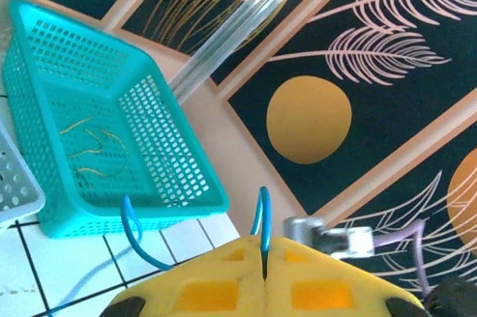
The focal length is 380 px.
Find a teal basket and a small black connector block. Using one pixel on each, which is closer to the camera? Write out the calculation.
Teal basket: at (105, 134), depth ~ 62.6 cm
Small black connector block: at (471, 316), depth ~ 22.0 cm
Depths: 22.0 < 62.6
Answer: small black connector block
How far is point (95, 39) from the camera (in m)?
0.620
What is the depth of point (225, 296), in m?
0.070
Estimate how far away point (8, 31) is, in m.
0.563
